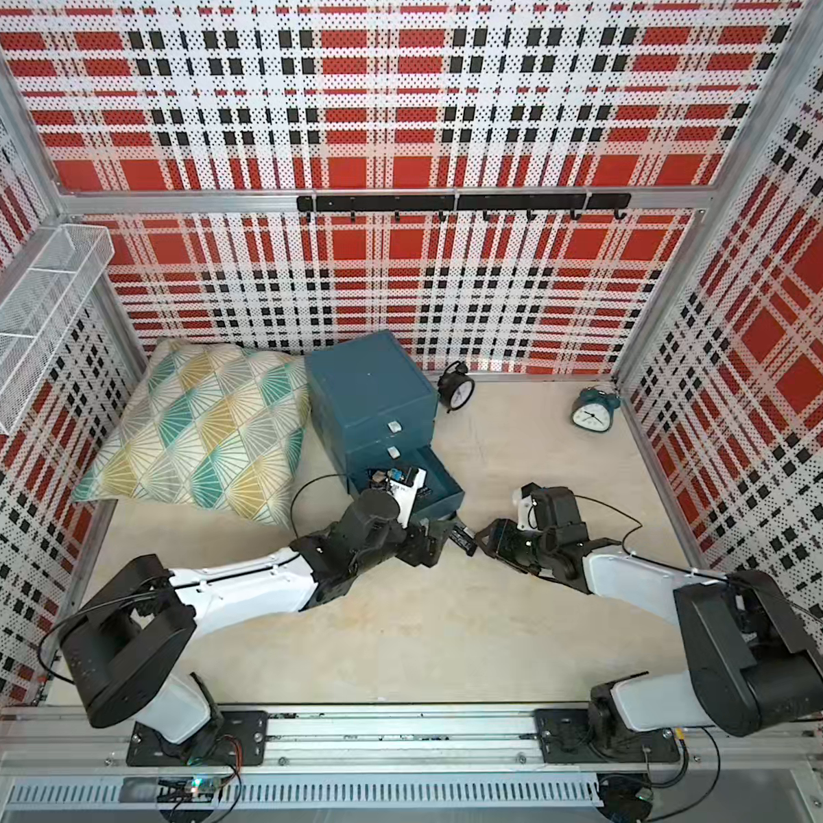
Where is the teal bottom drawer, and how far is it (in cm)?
(439, 490), 102.2 cm
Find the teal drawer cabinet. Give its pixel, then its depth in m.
(374, 409), 0.874 m
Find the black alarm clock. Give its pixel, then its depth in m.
(455, 387), 1.121 m
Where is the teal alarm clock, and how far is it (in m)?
(594, 409), 1.104 m
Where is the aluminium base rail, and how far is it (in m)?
(771, 771), 0.777 m
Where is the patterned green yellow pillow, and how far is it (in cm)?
(212, 424), 94.4 cm
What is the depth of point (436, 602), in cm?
89.8
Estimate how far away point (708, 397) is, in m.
0.974
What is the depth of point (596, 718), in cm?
67.2
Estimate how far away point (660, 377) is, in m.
1.139
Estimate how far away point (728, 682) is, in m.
0.437
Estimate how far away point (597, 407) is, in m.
1.097
